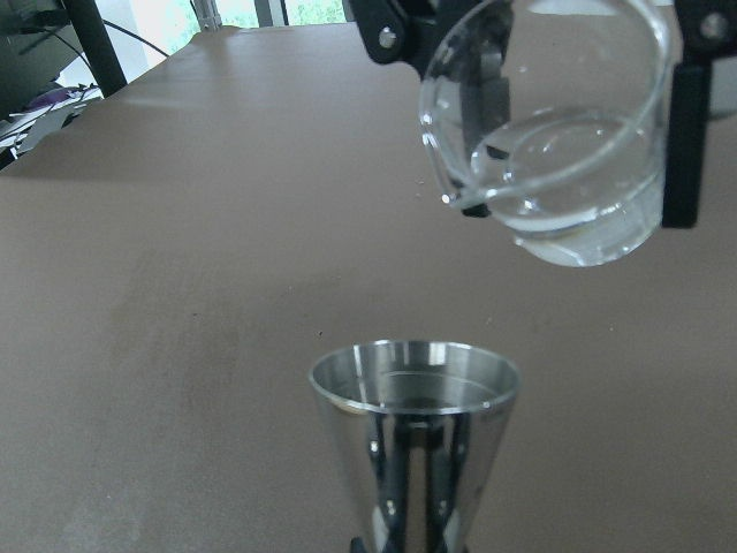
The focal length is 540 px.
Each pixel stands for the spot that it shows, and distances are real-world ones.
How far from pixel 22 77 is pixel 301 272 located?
1.875 feet

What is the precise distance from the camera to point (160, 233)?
0.465 m

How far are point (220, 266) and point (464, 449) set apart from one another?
0.349 m

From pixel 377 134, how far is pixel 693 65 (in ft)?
1.577

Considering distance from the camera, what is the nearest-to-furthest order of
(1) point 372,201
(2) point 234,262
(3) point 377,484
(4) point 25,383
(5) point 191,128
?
(3) point 377,484 < (4) point 25,383 < (2) point 234,262 < (1) point 372,201 < (5) point 191,128

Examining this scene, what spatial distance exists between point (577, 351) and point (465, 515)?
0.770 feet

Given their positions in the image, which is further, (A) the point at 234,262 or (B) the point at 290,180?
(B) the point at 290,180

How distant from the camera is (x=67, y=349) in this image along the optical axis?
14.15 inches

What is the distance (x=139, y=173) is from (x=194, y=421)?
0.352 metres

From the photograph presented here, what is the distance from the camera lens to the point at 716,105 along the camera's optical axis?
11.8 centimetres

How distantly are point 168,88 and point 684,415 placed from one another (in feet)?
2.499

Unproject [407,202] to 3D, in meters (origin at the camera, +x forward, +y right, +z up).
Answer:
(0.464, 0.033, 0.067)

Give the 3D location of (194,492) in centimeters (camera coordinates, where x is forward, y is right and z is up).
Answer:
(26.8, -8.8, -10.6)

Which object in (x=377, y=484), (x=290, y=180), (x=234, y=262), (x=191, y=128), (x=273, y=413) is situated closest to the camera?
(x=377, y=484)

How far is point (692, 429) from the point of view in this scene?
0.877ft

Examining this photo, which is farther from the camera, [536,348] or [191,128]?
[191,128]

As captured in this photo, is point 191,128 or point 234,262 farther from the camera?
point 191,128

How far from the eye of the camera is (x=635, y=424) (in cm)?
27.3

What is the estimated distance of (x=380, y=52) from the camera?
6.05 inches

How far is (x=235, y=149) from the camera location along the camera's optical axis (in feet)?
1.919

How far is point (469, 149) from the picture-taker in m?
0.128

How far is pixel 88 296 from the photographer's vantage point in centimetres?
40.4

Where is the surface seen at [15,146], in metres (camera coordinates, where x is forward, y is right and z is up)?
(0.795, -0.527, 0.198)
